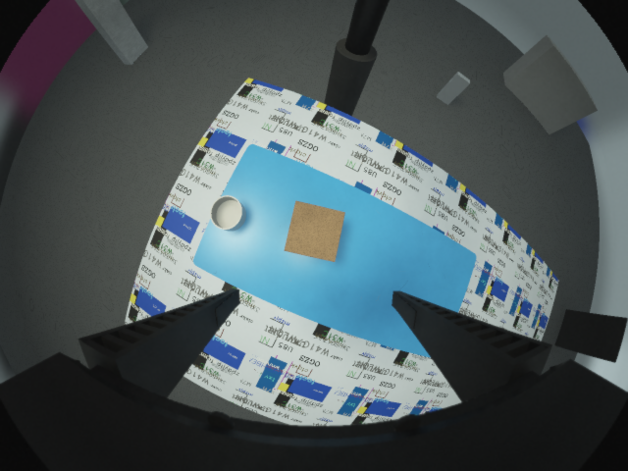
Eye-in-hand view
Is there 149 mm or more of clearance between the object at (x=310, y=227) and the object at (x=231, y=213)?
Nope.
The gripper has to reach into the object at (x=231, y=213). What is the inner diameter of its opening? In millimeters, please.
44
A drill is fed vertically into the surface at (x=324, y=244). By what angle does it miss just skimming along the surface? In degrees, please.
90
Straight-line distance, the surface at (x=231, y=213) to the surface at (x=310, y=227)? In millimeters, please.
126
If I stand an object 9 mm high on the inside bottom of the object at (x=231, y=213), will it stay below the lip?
Yep.
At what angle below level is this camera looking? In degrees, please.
84
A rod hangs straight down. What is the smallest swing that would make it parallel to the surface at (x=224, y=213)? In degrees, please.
90
